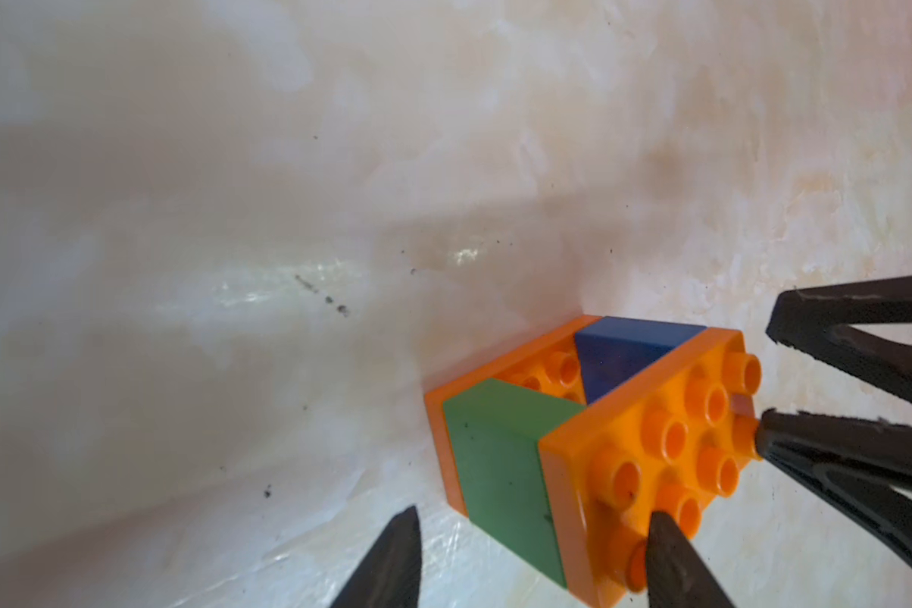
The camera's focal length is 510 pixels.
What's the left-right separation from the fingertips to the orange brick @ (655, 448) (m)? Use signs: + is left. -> -0.025
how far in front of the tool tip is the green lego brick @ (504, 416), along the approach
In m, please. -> 0.023
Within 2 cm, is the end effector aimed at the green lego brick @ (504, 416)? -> yes
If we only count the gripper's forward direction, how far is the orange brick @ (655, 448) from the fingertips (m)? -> 0.012
